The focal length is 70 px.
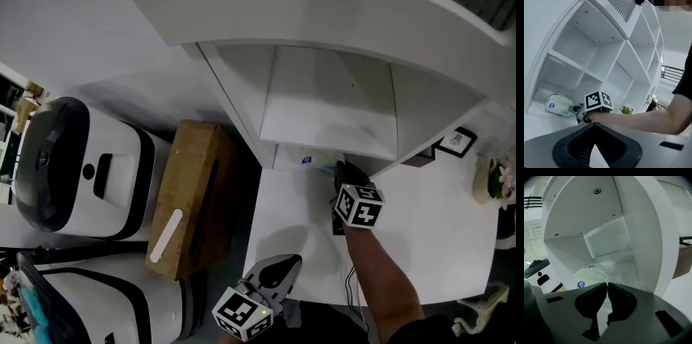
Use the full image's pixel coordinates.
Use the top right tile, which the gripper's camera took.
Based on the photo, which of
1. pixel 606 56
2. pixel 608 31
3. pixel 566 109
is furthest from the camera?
pixel 606 56

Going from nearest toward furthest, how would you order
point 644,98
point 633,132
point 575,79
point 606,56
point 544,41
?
point 633,132 → point 544,41 → point 606,56 → point 575,79 → point 644,98

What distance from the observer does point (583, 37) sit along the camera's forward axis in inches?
16.97

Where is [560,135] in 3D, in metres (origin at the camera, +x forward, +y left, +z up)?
(0.055, 0.046, -0.054)

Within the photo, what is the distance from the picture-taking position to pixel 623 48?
1.498 feet

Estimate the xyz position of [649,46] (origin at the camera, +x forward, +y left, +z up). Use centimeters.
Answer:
(70.3, -44.6, 39.0)

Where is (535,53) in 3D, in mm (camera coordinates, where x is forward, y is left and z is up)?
(144, 210, 96)

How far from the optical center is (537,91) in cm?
29.8

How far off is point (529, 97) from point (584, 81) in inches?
12.79

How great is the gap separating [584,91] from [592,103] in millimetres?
210

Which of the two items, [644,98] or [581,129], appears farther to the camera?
[644,98]

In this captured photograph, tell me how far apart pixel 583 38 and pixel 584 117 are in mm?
480

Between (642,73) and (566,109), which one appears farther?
(642,73)

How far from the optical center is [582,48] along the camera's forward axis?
45.2 centimetres

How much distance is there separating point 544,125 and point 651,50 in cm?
96.3

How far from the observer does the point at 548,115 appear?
23.5 centimetres

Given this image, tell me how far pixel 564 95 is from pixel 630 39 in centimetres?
84.9

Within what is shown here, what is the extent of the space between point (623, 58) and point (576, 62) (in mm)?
373

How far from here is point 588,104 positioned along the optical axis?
0.229 meters

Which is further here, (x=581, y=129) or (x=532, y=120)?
(x=532, y=120)

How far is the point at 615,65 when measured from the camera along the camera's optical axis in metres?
0.726

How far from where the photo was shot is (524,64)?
0.423 ft

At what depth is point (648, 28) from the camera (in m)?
0.515
